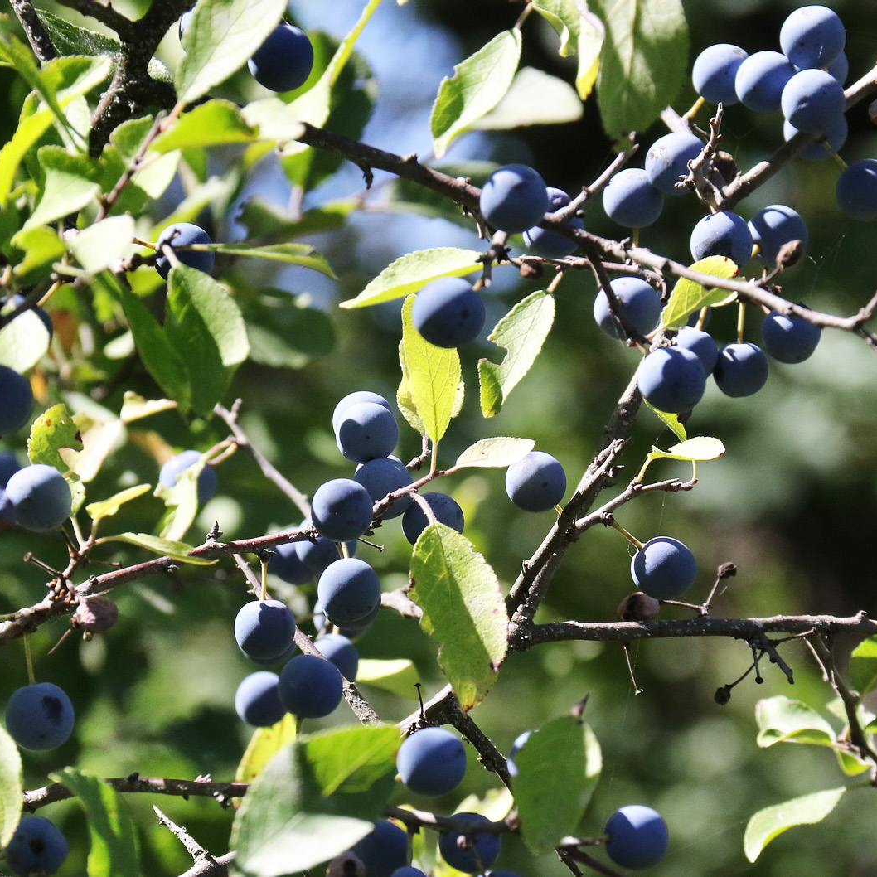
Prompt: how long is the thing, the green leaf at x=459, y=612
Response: 0.031 m

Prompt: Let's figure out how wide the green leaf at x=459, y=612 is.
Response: 0.015 m

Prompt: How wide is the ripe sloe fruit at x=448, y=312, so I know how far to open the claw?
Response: 0.012 m

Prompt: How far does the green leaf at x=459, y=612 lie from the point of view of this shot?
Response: 0.254 m

